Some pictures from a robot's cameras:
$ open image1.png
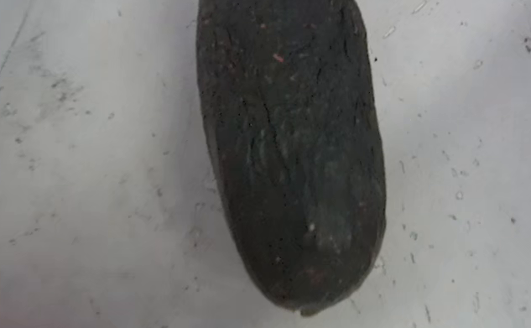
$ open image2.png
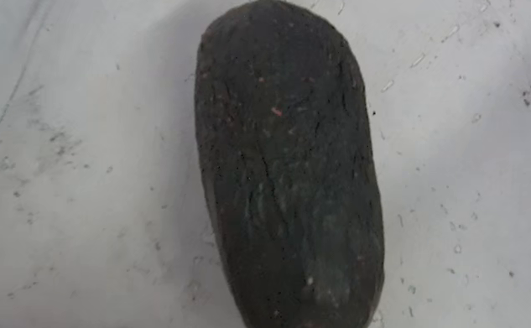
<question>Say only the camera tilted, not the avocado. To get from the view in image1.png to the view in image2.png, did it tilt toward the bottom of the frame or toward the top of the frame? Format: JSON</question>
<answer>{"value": "toward the top of the frame"}</answer>
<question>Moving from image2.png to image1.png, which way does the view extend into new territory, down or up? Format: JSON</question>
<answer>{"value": "down"}</answer>
